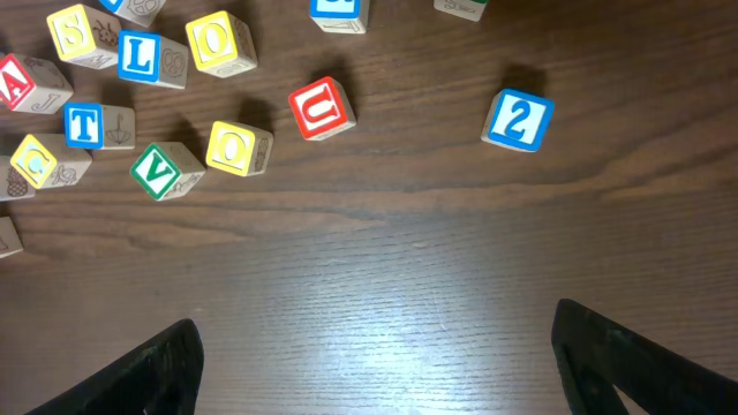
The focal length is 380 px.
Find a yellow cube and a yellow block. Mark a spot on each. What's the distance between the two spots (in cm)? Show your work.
Yellow cube: at (219, 35), depth ≈ 23.0 cm
Yellow block: at (232, 137), depth ≈ 23.9 cm
Difference across the image ≈ 6.2 cm
Depth difference = 23.9 − 23.0 = 0.9 cm
Straight-line distance = √(difference across the image² + depth difference²) = √(6.2² + 0.9²) = 6.3 cm
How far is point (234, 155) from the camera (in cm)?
24.1
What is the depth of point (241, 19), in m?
0.257
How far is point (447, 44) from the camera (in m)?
0.238
